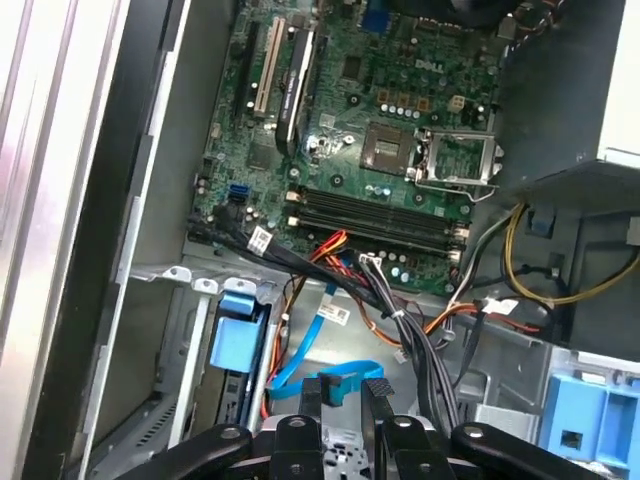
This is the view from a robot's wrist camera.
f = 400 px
Operator: What's the difference between how far the spot at pixel (375, 32) is and how far the spot at pixel (520, 172) is from the camera?
A) 61 millimeters
B) 29 millimeters
C) 13 millimeters
D) 130 millimeters
Robot: A
Operator: Which of the spot at pixel (473, 250) or the spot at pixel (166, 53) is the shorter distance from the camera?
A) the spot at pixel (473, 250)
B) the spot at pixel (166, 53)
Robot: B
Operator: between the spot at pixel (26, 384) and the spot at pixel (599, 408) which is further from camera
A) the spot at pixel (26, 384)
B) the spot at pixel (599, 408)
Robot: A
Operator: How far is the spot at pixel (101, 223) from where the picture was taken?
A) 283 millimeters
B) 89 millimeters
C) 131 millimeters
D) 193 millimeters
Robot: D
Operator: How far does the spot at pixel (599, 408) sit from the spot at pixel (375, 32)?
A) 162 millimeters
B) 333 millimeters
Robot: B
Operator: How far from the spot at pixel (520, 172) is the spot at pixel (473, 250)?
A) 85 millimeters
B) 127 millimeters
Robot: A
Operator: What distance is there between the spot at pixel (101, 223) and the spot at pixel (166, 53)?
A) 21 millimeters
B) 92 millimeters
C) 44 millimeters
Robot: B
